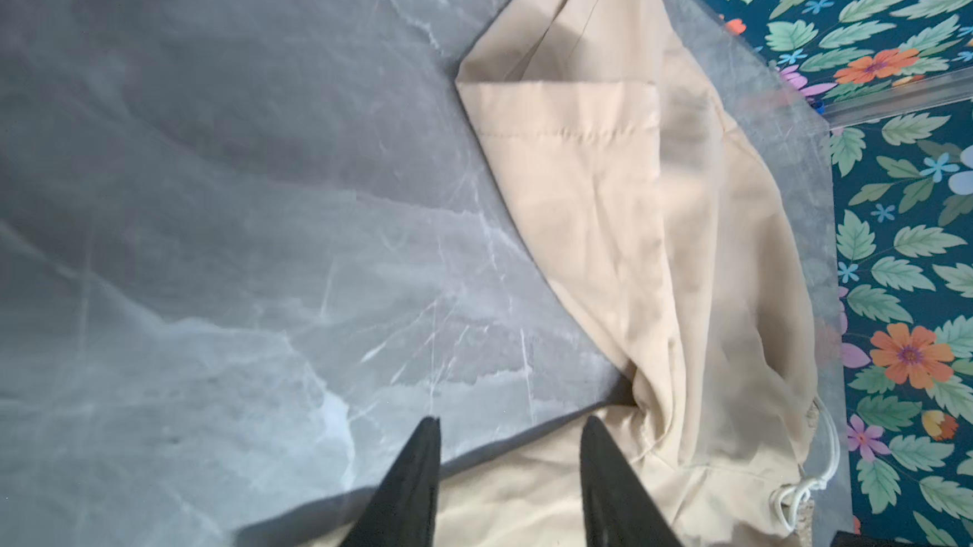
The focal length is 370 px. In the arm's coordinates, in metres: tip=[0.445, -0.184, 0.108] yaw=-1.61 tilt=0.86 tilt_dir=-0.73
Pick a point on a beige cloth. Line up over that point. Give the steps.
Beige cloth: pixel (636, 183)
Where the gripper would land: (385, 377)
Offset right in the picture ≈ 0.102 m
Offset up in the picture ≈ 0.085 m
Picture right, in the arm's axes = (cos(yaw), sin(yaw)) = (cos(-1.61), sin(-1.61)) = (-0.039, -0.999)
Picture up, in the arm's axes = (-sin(yaw), cos(yaw)) = (0.999, -0.039)
Move = offset right × picture right + offset up × picture up = 0.102 × (-0.039, -0.999) + 0.085 × (0.999, -0.039) = (0.081, -0.105) m
Target = tip + move = (0.445, -0.184) + (0.081, -0.105) = (0.526, -0.289) m
Distance to move = √(0.081² + (-0.105)²) = 0.133 m
Lined up before moving (within 0.02 m)? 0.133 ≥ 0.02, so no
